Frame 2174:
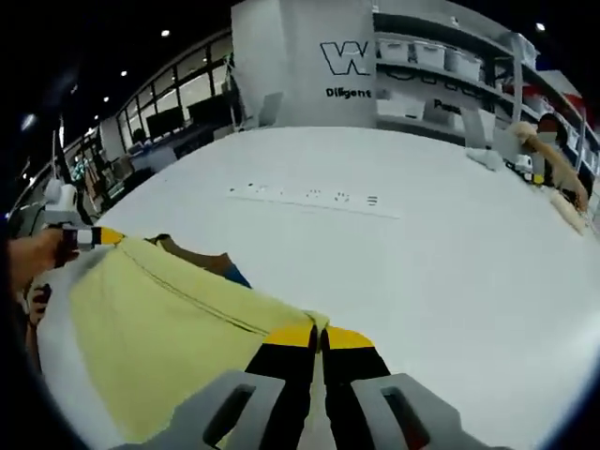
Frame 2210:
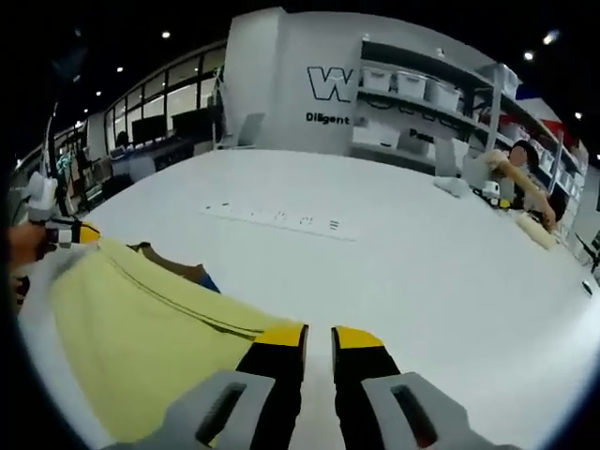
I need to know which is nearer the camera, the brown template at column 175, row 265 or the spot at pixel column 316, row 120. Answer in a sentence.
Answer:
Between the brown template at column 175, row 265 and the spot at pixel column 316, row 120, the lens is nearest to the brown template at column 175, row 265.
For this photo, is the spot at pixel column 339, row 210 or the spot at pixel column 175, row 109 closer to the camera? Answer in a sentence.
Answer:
The nearer to the camera, of the spot at pixel column 339, row 210 and the spot at pixel column 175, row 109, is the spot at pixel column 339, row 210.
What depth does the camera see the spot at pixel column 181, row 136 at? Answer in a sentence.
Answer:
From the viewpoint of this photo, the spot at pixel column 181, row 136 is 80 inches away.
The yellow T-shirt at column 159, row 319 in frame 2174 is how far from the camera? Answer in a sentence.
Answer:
The camera sees the yellow T-shirt at column 159, row 319 in frame 2174 at a depth of 5 inches.
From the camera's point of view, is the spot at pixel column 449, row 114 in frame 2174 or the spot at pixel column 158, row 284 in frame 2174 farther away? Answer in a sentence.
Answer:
Seen from the camera, of the spot at pixel column 158, row 284 in frame 2174 and the spot at pixel column 449, row 114 in frame 2174 the further one is the spot at pixel column 449, row 114 in frame 2174.
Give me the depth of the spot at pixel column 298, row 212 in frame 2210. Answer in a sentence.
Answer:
The camera is separated from the spot at pixel column 298, row 212 in frame 2210 by 13 inches.
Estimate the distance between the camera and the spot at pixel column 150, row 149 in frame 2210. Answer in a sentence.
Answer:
The photo places the spot at pixel column 150, row 149 in frame 2210 at a depth of 59 inches.
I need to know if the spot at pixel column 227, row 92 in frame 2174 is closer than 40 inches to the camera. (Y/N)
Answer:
N
